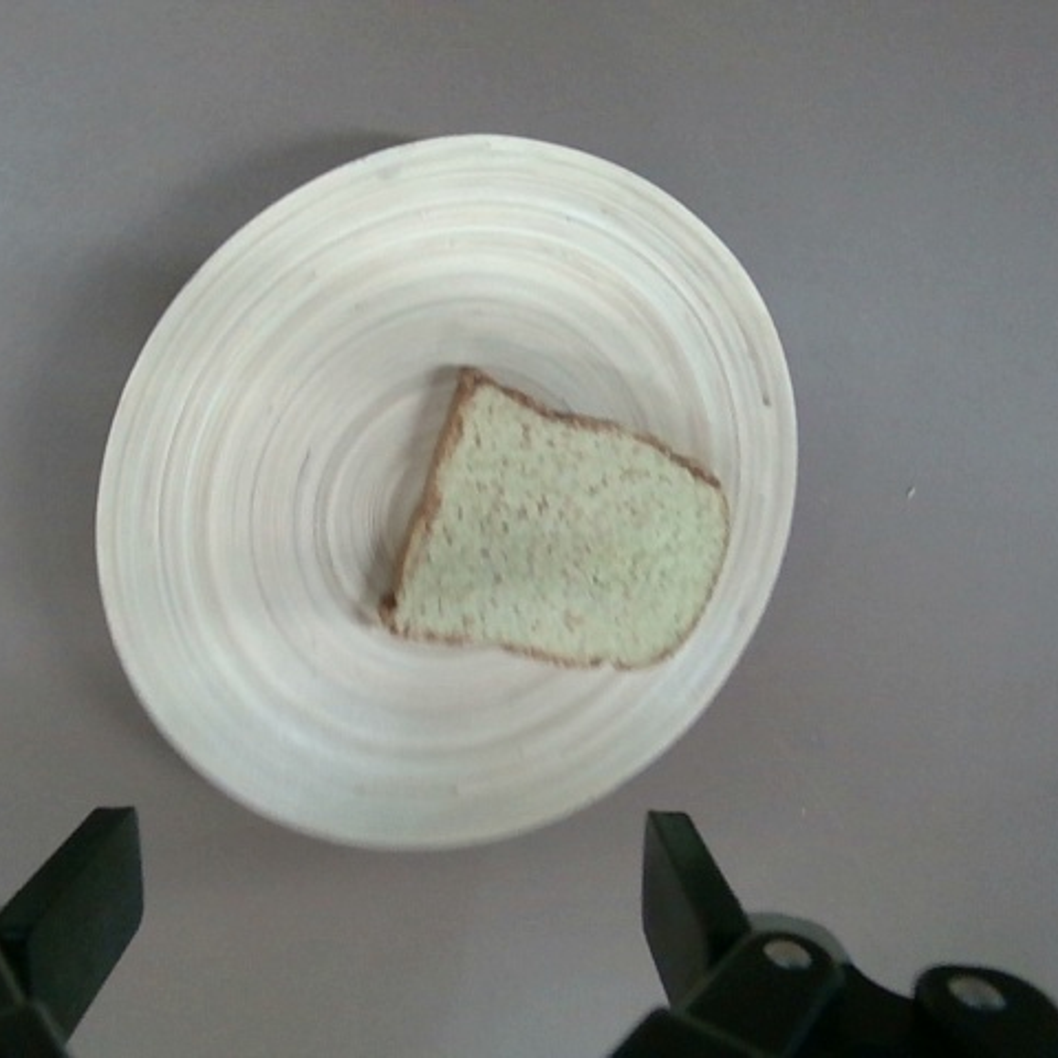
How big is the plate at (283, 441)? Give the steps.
True span ~ 30.5 cm
Edges: (282, 823), (611, 165)
Span in the image = sqrt((611 - 282)**2 + (823 - 165)**2) = 736 px
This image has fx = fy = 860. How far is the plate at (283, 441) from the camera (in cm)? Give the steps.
Depth = focal length * true span / span in the image = 860 * 30.5 / 736 = 35.6 cm
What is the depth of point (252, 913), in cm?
42.7
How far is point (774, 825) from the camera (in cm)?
52.4
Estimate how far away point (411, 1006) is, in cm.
47.6
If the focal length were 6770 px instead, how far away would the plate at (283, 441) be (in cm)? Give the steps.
Depth = focal length * true span / span in the image = 6770 * 30.5 / 736 = 280.6 cm
